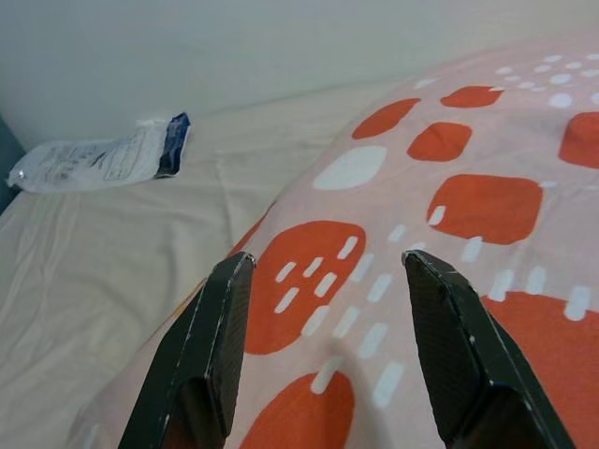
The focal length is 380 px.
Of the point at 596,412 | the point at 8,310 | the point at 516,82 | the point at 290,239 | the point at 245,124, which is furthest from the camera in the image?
the point at 245,124

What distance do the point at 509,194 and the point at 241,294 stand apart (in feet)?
0.487

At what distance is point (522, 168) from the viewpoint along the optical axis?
0.640ft

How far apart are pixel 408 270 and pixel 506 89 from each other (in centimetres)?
25.0

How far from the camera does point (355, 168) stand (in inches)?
9.61

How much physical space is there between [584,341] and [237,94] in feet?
2.578

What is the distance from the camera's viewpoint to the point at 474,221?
0.572 feet

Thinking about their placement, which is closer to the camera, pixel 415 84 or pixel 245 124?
pixel 415 84

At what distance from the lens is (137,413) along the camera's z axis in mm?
61

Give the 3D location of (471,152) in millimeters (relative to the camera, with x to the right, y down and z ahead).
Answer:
(99, -41, 218)

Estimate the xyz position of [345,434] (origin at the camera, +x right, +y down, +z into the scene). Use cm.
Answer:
(1.5, 6.9, 12.3)

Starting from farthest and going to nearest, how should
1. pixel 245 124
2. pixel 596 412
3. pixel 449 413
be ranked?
pixel 245 124 > pixel 596 412 > pixel 449 413

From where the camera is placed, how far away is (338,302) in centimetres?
16.5

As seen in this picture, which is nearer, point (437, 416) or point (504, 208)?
point (437, 416)

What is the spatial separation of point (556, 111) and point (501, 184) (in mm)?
97

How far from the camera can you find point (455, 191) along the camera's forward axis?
195mm

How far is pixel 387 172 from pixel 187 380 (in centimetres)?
18.7

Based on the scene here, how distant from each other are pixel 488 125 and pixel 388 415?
0.191 metres

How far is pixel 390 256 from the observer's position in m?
0.175

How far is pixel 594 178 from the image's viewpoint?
17.6cm

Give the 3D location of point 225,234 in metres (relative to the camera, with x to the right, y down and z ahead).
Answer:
(-0.103, 0.016, 0.517)

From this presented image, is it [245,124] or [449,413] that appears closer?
[449,413]

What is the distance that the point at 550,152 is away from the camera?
202 millimetres
